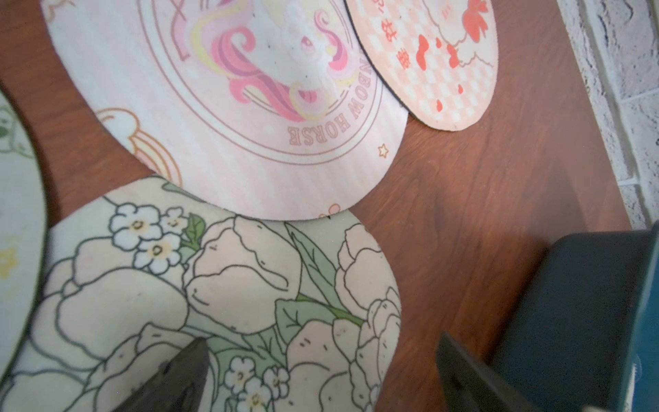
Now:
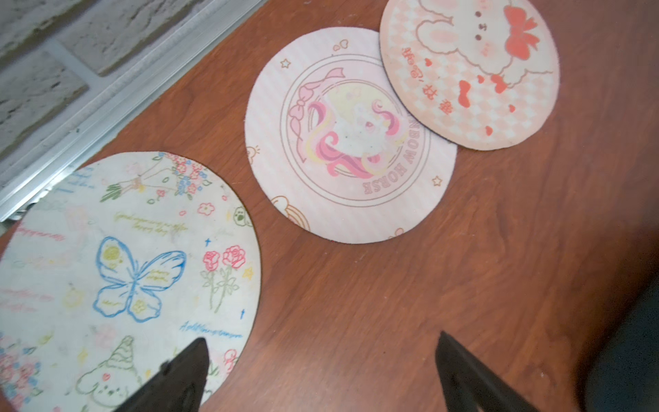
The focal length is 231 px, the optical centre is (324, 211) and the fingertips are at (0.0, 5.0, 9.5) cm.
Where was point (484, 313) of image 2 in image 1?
[412, 318]
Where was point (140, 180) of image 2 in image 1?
out of view
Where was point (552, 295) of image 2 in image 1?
[468, 294]
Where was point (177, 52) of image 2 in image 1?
out of view
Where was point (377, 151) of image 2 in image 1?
[314, 87]
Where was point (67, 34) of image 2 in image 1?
out of view
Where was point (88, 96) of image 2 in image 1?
out of view
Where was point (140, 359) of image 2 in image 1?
out of view
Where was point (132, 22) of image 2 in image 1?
out of view
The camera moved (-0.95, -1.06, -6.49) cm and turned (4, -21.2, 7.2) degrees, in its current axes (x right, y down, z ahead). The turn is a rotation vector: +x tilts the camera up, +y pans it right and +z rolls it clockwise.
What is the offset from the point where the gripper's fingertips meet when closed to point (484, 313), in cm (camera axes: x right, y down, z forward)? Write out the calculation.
In image 1: (412, 318)
Lens distortion: small
With the camera's turn undone = (412, 318) rotated by (-4, 21.2, -7.2) degrees = (560, 350)
Parallax in x = 560 - 484 = 76 px
Pixels from centre = 560 - 324 = 236 px
Depth = (focal length * move right - pixels from centre * move ahead) / parallax = (231 * (-0.95) - 236 * (-6.49)) / 76 = (-219.45 - (-1531.64)) / 76 = 1312.19 / 76 = 17.3 cm
Right of the camera ~ 12.0 cm
Down from the camera ~ 7.2 cm
From the fingertips = (right, down, depth) - fingertips = (12.0, 7.2, 17.3) - (0.0, 5.0, 9.5) = (12.0, 2.2, 7.8) cm
Between the fingers? no
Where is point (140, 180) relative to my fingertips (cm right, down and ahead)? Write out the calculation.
In image 1: out of view, so can't triangulate
Depth ~ 16.9 cm
Right of the camera ~ -13.4 cm
Down from the camera ~ -2.1 cm
From the fingertips = (right, down, depth) - fingertips = (-13.4, -2.1, 16.9) - (0.0, 5.0, 9.5) = (-13.4, -7.1, 7.4) cm
Between the fingers? no
